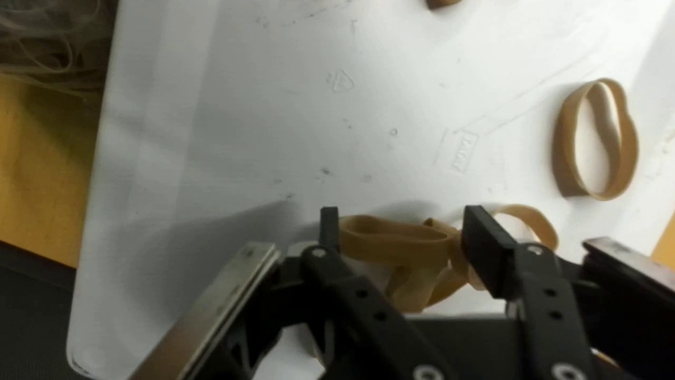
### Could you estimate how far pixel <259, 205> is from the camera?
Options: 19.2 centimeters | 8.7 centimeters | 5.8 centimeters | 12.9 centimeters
19.2 centimeters

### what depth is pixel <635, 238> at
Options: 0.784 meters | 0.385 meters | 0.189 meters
0.189 meters

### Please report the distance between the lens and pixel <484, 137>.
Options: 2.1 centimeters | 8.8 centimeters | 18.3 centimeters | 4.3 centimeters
18.3 centimeters

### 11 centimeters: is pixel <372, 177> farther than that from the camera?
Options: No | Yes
Yes

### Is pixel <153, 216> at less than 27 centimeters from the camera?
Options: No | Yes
Yes

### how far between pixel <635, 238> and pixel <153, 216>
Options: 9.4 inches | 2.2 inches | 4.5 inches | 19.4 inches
9.4 inches

